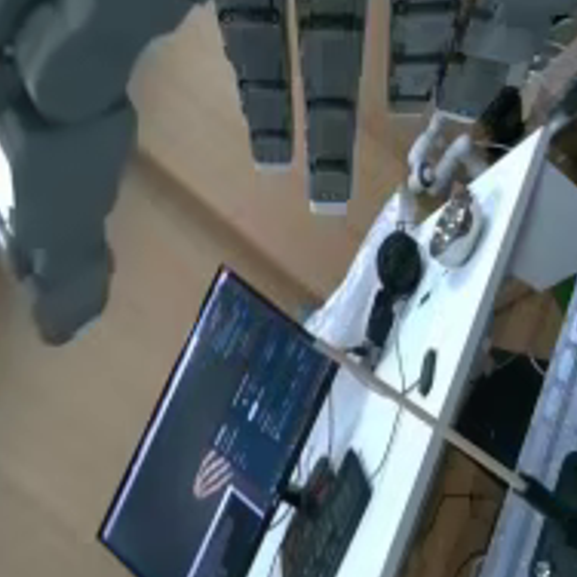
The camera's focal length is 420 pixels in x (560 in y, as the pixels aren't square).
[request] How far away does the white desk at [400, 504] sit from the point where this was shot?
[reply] ~60.4 centimeters.
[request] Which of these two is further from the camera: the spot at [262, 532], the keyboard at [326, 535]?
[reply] The spot at [262, 532].
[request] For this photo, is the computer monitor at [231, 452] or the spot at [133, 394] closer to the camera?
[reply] The computer monitor at [231, 452].
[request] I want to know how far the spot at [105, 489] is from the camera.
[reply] ~264.5 centimeters.
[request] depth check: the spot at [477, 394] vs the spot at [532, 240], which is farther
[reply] The spot at [477, 394].
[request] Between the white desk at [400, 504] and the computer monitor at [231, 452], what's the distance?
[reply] ~46.1 centimeters.
